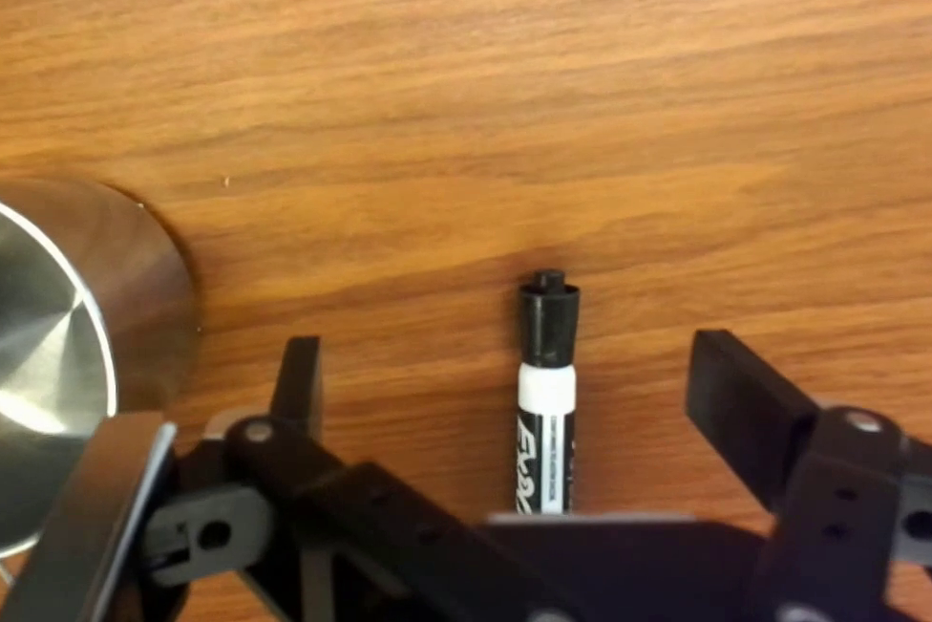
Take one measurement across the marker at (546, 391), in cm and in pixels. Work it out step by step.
Physical span ~ 1.7 cm
Edges: (518, 391), (574, 392)
Apparent span = sqrt((574 - 518)**2 + (392 - 391)**2) = 56 px
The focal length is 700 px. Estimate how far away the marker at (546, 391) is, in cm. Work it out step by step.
Distance from the camera = focal length * physical span / apparent span = 700 * 1.7 / 56 = 21.2 cm
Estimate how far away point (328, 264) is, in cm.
23.1
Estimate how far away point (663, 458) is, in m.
0.237
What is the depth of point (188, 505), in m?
0.103
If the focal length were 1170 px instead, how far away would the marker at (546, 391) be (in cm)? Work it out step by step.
Distance from the camera = focal length * physical span / apparent span = 1170 * 1.7 / 56 = 35.5 cm
